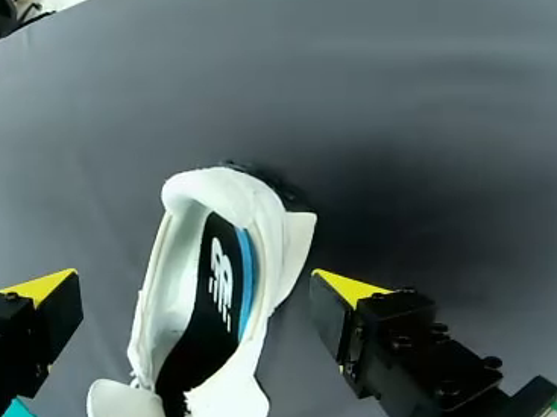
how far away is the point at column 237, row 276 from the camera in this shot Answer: 18.4 centimeters
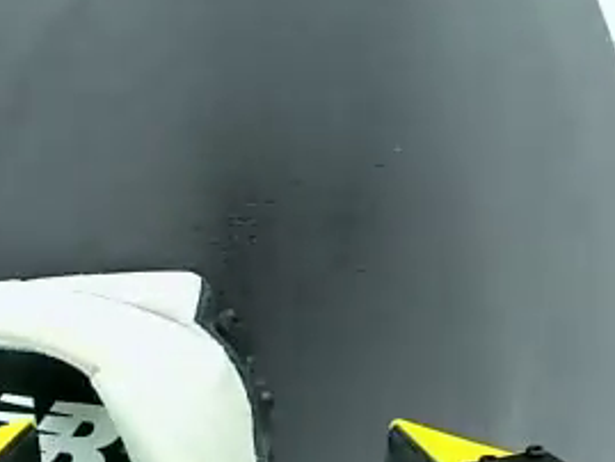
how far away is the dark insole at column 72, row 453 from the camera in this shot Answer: 12.3 centimeters
